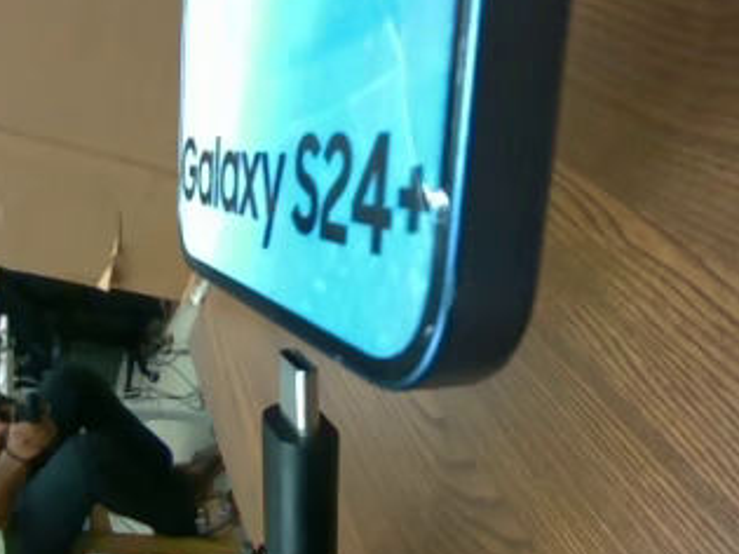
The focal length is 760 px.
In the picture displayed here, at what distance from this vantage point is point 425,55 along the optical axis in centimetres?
5.2

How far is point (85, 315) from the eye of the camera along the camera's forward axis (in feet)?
10.476

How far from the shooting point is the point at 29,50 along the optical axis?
713 mm

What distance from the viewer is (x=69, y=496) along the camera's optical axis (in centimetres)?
184.6

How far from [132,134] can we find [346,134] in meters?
0.777

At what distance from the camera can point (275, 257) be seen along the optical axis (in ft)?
0.248

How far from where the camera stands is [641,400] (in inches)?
13.61

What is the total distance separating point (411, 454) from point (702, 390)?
21.0 cm

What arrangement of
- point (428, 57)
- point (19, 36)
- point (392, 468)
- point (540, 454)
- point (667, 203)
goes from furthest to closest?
point (19, 36)
point (392, 468)
point (540, 454)
point (667, 203)
point (428, 57)

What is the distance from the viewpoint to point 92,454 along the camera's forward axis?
1898 millimetres

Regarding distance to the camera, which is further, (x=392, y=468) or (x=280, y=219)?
(x=392, y=468)

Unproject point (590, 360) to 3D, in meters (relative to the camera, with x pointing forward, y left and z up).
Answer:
(0.376, -0.107, -0.041)

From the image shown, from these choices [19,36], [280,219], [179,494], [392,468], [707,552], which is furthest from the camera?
[179,494]

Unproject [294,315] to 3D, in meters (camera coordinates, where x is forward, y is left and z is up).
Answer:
(0.070, 0.007, -0.004)

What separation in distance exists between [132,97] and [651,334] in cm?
59.5

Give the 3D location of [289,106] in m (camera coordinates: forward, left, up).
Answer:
(0.074, 0.008, 0.016)

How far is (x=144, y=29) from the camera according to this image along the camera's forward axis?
0.747 metres

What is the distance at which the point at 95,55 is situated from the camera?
738 mm

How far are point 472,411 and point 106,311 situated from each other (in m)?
3.044

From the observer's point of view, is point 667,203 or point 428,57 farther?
point 667,203

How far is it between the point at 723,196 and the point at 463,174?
1.046 ft

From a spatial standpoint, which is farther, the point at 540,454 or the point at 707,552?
the point at 540,454

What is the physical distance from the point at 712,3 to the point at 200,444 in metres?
2.610
